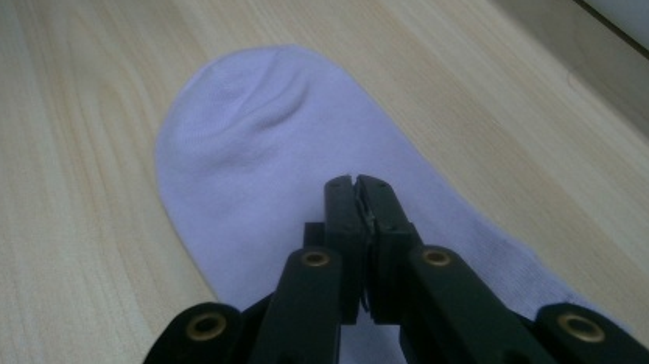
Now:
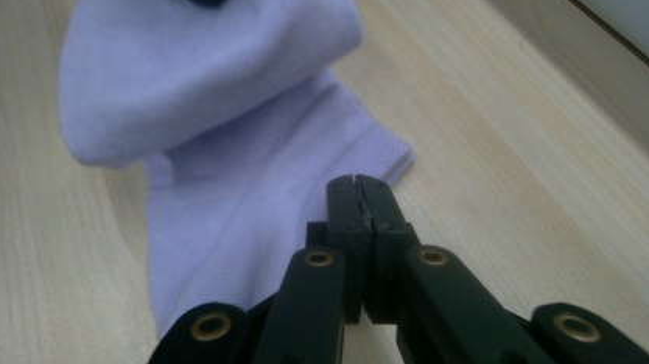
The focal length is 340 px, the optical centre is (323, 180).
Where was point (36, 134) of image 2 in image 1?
[25, 200]
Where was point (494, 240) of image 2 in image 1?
hidden
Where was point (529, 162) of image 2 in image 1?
[594, 216]
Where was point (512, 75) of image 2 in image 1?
[563, 115]
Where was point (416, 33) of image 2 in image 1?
[455, 68]
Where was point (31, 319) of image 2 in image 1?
out of view
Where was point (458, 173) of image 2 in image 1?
[520, 232]
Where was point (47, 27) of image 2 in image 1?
[28, 64]
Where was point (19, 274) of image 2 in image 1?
out of view
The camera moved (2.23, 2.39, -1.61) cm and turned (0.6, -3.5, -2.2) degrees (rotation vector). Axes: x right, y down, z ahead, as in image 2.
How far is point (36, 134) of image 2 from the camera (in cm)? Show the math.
In image 1: (25, 200)
Lens distortion: small
With the camera's turn undone = (25, 200) rotated by (-0.6, 3.5, 2.2) degrees = (59, 192)
Parallax in y = 192 - 134 = 58 px
Pixels from centre = 192 - 180 = 12 px
Depth = (focal length * move down - pixels from centre * move ahead) / parallax = (340 * 2.39 - 12 * (-1.61)) / 58 = (812.6 - (-19.32)) / 58 = 831.92 / 58 = 14.3 cm
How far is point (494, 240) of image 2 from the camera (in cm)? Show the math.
In image 1: hidden, so can't triangulate
Estimated depth ≈ 11.5 cm
